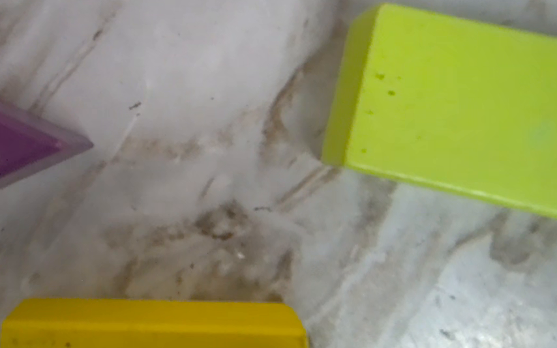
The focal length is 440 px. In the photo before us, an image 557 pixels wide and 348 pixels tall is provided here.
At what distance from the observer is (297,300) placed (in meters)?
0.105

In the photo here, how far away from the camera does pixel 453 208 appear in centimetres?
11.0

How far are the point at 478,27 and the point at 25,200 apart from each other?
96 mm

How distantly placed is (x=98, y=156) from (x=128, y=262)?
0.023m

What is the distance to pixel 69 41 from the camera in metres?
0.090

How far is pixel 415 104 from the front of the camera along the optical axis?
0.091 m

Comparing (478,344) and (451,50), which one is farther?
(478,344)

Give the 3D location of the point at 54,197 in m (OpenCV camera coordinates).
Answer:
(-0.050, 0.006, 0.091)

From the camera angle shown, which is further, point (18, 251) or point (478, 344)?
point (478, 344)

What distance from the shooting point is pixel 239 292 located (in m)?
0.102

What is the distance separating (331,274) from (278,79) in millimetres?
41

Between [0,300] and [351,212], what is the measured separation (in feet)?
0.267

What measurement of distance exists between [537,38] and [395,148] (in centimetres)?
3.0

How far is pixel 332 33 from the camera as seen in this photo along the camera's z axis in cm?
10.3

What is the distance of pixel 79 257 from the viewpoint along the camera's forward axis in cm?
9.4

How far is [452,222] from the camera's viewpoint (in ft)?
0.362

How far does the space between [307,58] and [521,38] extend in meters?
0.036

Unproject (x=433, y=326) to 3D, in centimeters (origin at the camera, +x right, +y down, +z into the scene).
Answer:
(3.0, 3.0, 11.1)

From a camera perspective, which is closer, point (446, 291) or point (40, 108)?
point (40, 108)

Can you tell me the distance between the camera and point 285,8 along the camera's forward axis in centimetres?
10.0

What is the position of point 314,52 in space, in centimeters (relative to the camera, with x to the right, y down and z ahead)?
(0.7, -2.5, 10.2)
